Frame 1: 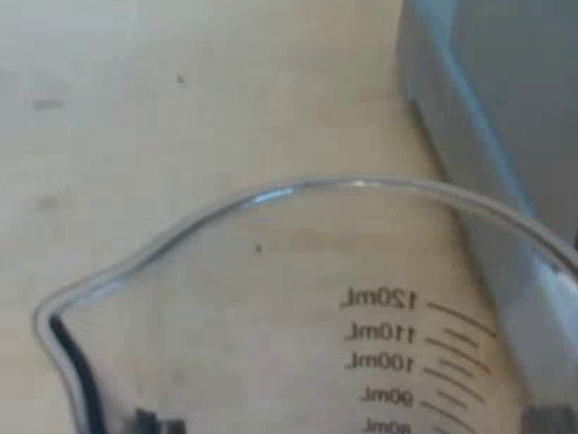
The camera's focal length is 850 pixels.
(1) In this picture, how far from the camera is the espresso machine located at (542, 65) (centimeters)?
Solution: 23.3
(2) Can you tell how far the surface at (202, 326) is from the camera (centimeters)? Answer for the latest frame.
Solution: 10.6
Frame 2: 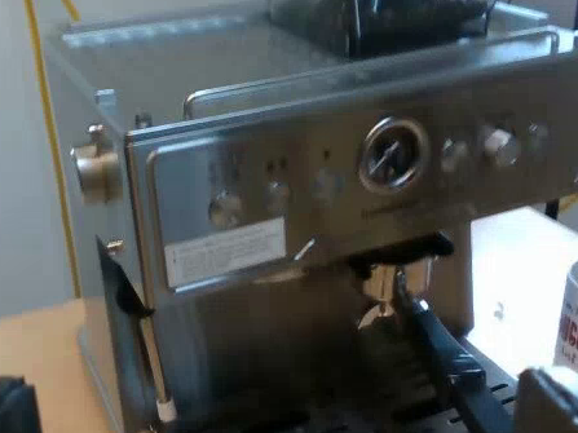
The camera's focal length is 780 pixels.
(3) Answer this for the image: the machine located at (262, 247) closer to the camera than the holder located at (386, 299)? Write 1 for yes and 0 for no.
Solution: 1
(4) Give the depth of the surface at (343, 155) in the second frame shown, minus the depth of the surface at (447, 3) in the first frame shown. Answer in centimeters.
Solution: 11.6
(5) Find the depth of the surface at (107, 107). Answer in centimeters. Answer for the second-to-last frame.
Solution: 36.8
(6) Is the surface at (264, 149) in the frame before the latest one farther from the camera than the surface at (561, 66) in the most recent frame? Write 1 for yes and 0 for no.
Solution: 0
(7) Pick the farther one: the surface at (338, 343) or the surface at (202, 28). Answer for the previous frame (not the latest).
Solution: surface at (202, 28)
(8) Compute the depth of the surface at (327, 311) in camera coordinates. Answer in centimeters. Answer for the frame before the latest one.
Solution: 11.0
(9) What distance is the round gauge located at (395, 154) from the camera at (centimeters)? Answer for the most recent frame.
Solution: 44.5
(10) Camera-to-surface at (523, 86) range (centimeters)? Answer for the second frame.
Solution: 46.9
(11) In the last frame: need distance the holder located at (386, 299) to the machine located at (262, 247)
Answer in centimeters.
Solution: 14.8
